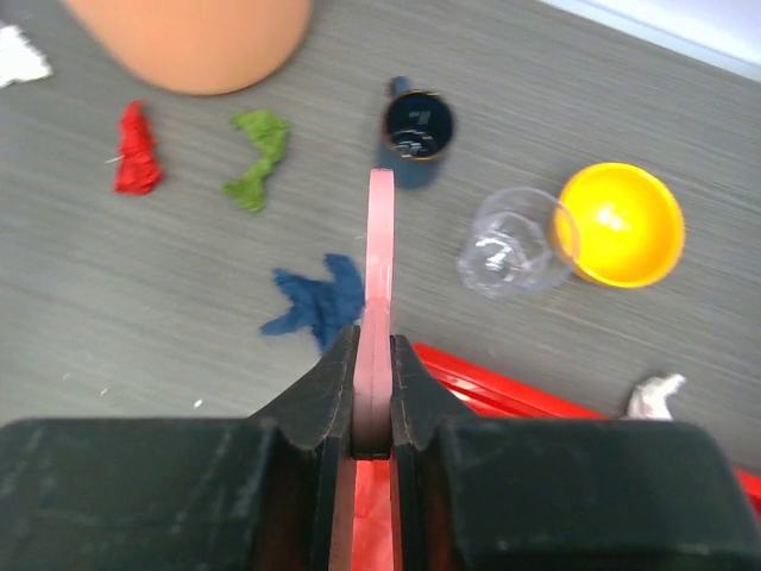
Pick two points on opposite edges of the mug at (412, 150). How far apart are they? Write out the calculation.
Real size ≈ 8.2 cm
Edge pixels: (405, 186), (424, 91)
Size in pixels = √((424 - 405)² + (186 - 91)²) = 97 px
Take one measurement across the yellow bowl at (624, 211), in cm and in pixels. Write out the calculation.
Real size ≈ 11.0 cm
Edge pixels: (610, 163), (639, 286)
Size in pixels = √((639 - 610)² + (286 - 163)²) = 126 px
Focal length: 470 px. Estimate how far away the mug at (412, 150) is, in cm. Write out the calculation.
Depth = focal length · real size / size in pixels = 470 · 8.2 / 97 = 39.7 cm
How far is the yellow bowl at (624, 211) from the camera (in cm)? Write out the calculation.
Depth = focal length · real size / size in pixels = 470 · 11.0 / 126 = 41.0 cm
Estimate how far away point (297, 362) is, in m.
0.411
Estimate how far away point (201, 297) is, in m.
0.414
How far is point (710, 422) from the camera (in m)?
0.432
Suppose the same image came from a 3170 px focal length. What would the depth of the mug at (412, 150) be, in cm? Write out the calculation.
Depth = focal length · real size / size in pixels = 3170 · 8.2 / 97 = 268.0 cm
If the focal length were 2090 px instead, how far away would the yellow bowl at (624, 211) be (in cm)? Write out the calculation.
Depth = focal length · real size / size in pixels = 2090 · 11.0 / 126 = 182.5 cm
